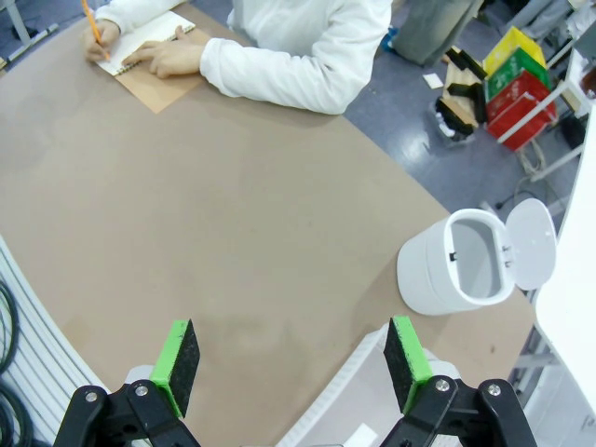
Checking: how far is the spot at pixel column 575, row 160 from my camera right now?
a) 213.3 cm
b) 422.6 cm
a
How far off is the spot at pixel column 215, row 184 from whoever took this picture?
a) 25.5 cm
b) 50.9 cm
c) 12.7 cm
b
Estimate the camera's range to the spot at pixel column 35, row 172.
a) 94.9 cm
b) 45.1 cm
b
